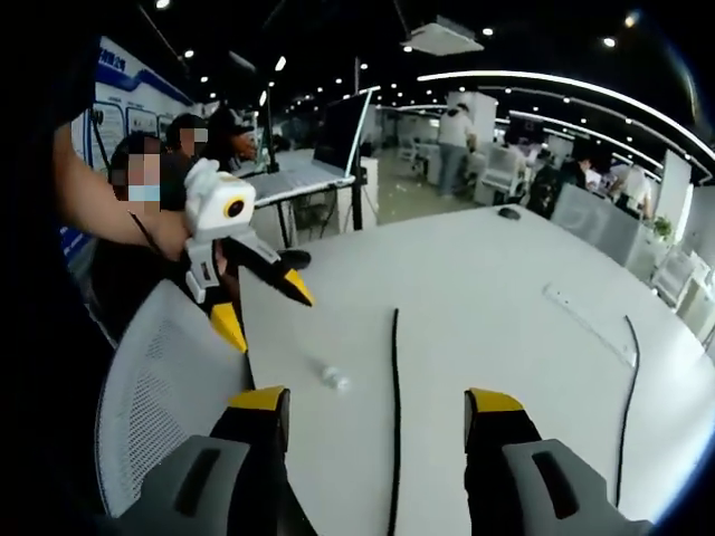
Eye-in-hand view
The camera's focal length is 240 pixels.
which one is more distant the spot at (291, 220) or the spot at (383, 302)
spot at (291, 220)
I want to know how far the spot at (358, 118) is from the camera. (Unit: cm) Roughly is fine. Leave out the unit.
49
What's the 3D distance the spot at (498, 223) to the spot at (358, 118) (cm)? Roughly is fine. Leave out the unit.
60
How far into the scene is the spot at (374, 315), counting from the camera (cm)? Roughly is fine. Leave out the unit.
39
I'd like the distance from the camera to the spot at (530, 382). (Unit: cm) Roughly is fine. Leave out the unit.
26
